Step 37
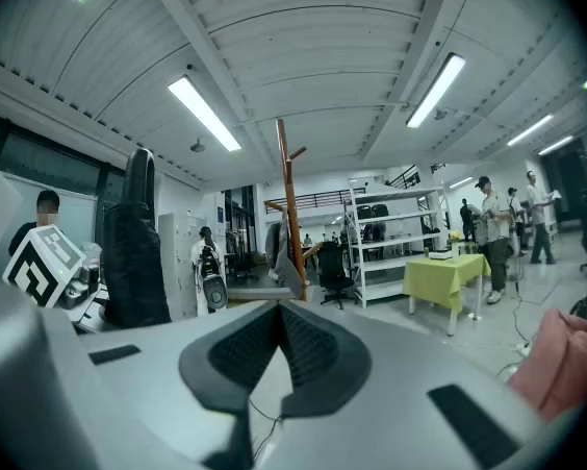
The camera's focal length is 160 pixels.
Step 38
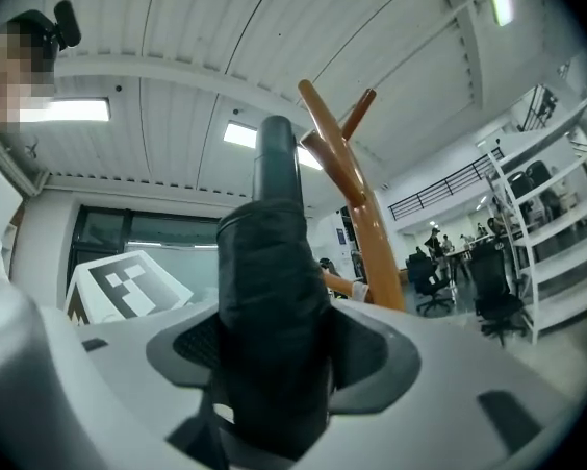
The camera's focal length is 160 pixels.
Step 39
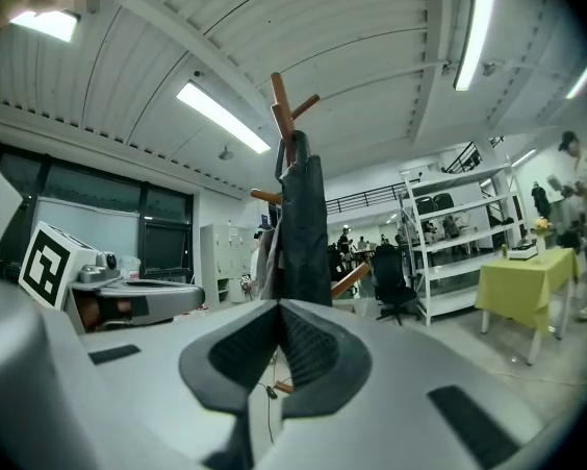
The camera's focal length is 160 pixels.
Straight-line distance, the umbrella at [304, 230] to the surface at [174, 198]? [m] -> 3.06
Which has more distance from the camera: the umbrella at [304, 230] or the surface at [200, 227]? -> surface at [200, 227]
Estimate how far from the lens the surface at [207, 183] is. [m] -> 2.49
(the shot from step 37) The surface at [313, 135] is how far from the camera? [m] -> 2.10
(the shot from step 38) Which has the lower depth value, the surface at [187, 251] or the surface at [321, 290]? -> surface at [321, 290]
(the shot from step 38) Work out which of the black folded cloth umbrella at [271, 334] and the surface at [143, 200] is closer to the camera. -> black folded cloth umbrella at [271, 334]
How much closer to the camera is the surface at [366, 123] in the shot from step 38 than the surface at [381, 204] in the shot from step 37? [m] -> 0.93
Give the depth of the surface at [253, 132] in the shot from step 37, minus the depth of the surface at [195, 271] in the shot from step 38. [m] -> -0.52
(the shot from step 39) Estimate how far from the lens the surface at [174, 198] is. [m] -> 2.29
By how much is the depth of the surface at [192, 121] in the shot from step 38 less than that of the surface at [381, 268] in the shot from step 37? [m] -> 1.08
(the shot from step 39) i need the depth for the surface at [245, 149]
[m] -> 1.98
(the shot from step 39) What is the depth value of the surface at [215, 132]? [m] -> 1.56
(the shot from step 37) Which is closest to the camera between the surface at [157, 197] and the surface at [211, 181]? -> surface at [157, 197]
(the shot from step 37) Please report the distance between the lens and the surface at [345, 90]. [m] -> 1.27
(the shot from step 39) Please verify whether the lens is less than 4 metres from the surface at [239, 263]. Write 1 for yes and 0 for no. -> 1
